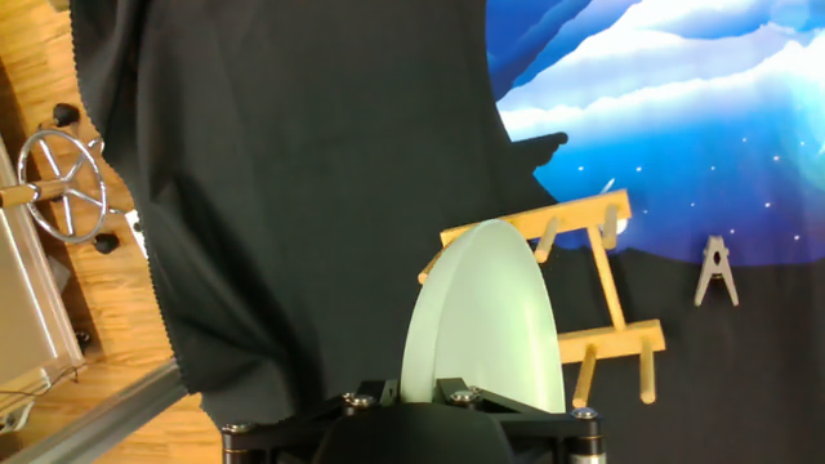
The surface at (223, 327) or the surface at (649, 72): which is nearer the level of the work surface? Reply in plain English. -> Of the surface at (223, 327) and the surface at (649, 72), the surface at (649, 72) is lower.
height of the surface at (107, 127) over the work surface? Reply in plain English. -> Measured up from the work surface, the surface at (107, 127) is at 34 millimeters.
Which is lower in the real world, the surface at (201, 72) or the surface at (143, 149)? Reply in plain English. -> The one that's lower is the surface at (201, 72).
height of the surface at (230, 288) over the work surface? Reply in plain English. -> Measured up from the work surface, the surface at (230, 288) is at 26 millimeters.
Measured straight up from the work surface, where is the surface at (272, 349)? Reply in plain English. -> The surface at (272, 349) is 28 millimeters above the work surface.
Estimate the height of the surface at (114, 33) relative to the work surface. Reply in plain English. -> Measured up from the work surface, the surface at (114, 33) is at 27 millimeters.
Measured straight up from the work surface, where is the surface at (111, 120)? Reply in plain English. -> The surface at (111, 120) is 29 millimeters above the work surface.
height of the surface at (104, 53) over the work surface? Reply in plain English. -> Relative to the work surface, the height of the surface at (104, 53) is 34 millimeters.
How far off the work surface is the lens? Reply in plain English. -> The camera is 474 millimeters above the work surface.
